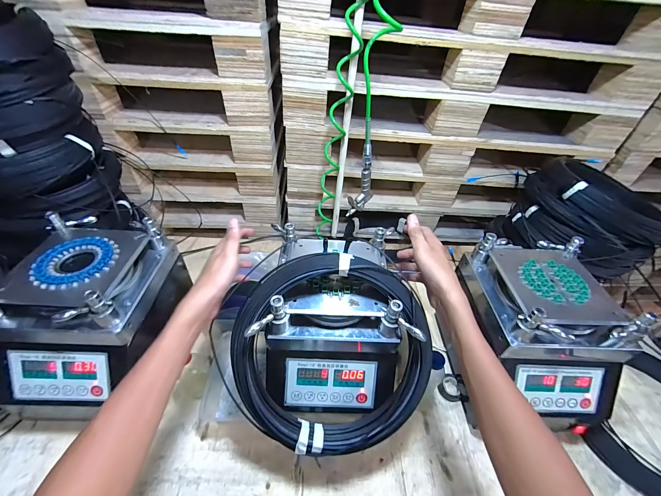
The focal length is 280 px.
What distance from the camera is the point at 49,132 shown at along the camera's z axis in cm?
60.6

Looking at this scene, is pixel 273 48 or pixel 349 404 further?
pixel 273 48

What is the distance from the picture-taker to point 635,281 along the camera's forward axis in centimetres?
136.2

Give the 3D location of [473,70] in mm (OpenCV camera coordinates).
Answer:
(366, -453, 718)

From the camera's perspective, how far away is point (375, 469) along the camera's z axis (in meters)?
0.514

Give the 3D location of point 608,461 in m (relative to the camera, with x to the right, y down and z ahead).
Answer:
(0.534, 0.410, 0.540)

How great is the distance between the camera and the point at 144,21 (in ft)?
2.155

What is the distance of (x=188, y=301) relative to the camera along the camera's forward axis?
1.173 feet

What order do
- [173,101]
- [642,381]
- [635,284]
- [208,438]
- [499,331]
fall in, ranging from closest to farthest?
[499,331] → [208,438] → [642,381] → [173,101] → [635,284]

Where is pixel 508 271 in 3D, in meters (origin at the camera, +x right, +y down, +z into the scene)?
(0.329, 0.043, 0.518)

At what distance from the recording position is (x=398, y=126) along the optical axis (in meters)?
0.826

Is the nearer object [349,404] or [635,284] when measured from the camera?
[349,404]

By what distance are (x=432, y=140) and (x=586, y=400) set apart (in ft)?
2.302

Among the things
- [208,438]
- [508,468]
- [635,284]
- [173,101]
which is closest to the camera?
[508,468]

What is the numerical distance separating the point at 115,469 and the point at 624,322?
27.73 inches

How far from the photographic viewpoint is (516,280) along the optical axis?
0.505m

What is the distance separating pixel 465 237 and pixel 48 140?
1.267 m

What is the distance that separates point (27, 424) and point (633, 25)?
1611 millimetres

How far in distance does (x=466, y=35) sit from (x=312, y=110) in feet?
1.336

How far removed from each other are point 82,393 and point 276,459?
0.350m

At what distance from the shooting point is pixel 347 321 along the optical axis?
452 millimetres

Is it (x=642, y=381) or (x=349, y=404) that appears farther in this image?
(x=642, y=381)

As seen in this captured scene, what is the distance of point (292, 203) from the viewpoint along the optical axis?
0.977 m
